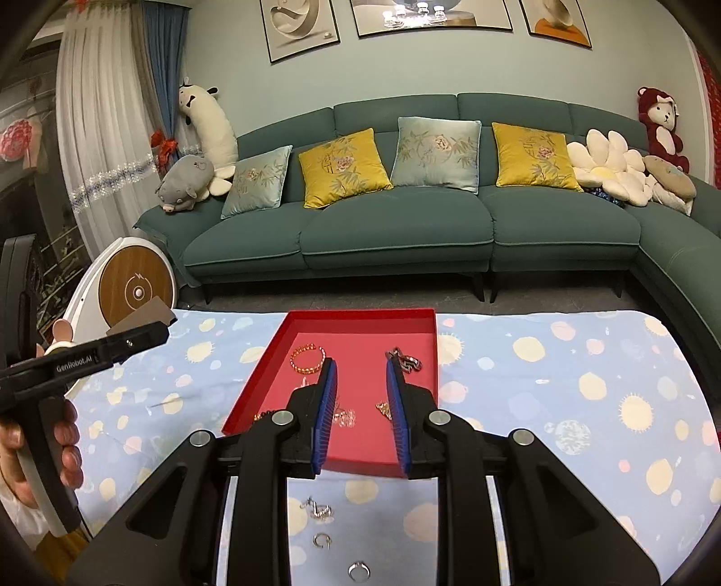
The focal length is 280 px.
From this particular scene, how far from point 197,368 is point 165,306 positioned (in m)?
0.307

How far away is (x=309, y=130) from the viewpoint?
140.7 centimetres

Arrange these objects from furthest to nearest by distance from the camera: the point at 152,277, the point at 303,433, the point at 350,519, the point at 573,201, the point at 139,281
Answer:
the point at 152,277 → the point at 139,281 → the point at 573,201 → the point at 350,519 → the point at 303,433

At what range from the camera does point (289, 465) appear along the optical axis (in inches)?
2.46

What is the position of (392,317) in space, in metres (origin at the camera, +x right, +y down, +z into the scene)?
(0.049, 0.038, 0.421)

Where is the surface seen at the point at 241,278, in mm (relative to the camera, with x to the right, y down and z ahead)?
(-550, -63, 1194)

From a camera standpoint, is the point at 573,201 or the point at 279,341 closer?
the point at 279,341

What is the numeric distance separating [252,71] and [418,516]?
2.221 m

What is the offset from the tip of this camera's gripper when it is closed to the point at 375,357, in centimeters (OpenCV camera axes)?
(2.0, 6.0, 27.5)

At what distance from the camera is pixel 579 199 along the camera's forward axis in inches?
31.88

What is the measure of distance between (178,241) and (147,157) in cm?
71.3

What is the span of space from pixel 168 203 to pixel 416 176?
4.118ft

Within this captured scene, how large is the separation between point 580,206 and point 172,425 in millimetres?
1335

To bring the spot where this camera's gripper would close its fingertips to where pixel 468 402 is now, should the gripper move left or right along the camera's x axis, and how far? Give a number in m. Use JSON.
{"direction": "right", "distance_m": 0.132}

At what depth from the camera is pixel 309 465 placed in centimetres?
6.2

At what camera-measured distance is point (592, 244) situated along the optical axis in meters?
0.719

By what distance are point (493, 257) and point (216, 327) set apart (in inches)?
34.69

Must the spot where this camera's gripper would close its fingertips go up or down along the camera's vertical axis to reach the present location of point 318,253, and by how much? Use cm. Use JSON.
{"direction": "up", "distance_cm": 18.0}

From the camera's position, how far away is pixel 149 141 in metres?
1.195

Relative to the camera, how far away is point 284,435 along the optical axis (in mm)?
70

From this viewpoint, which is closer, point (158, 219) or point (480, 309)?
point (480, 309)

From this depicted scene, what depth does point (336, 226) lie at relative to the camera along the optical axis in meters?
1.004

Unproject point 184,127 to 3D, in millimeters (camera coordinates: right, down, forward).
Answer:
(-1343, -1257, 1516)

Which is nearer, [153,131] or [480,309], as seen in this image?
[480,309]

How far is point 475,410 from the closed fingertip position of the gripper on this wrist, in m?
0.238

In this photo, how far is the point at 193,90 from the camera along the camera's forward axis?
1.329 m

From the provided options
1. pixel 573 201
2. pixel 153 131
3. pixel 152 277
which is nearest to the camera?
pixel 573 201
